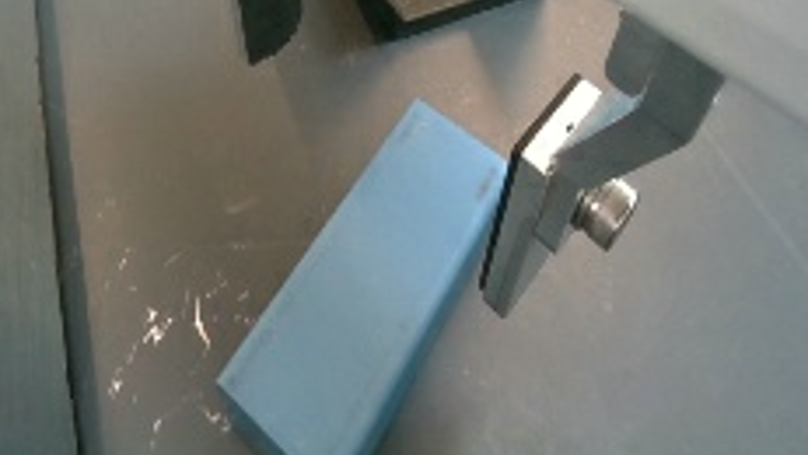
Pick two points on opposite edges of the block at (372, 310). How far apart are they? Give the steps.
Real size ≈ 4.1 cm
Edge pixels: (297, 269), (428, 342)
Apparent size = √((428 − 297)² + (342 − 269)²) = 150 px
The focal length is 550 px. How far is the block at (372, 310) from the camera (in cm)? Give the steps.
Distance = focal length × real size / apparent size = 550 × 4.1 / 150 = 15.0 cm
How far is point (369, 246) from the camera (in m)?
0.166
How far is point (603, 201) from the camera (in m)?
0.111
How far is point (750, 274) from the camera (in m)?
0.195
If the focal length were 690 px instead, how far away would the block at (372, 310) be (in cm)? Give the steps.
Distance = focal length × real size / apparent size = 690 × 4.1 / 150 = 18.9 cm
